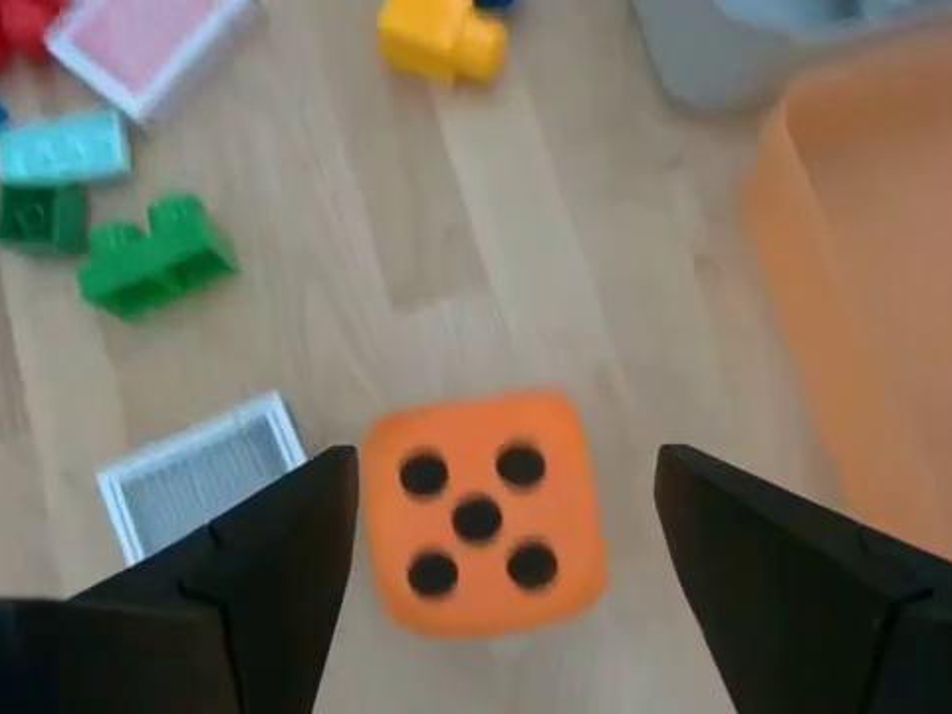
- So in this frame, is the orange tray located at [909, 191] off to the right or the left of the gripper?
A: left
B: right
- B
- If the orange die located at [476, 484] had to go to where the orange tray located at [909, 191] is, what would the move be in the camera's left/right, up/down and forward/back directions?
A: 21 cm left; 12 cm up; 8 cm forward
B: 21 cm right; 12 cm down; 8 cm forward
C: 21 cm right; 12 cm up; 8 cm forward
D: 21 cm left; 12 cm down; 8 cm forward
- C
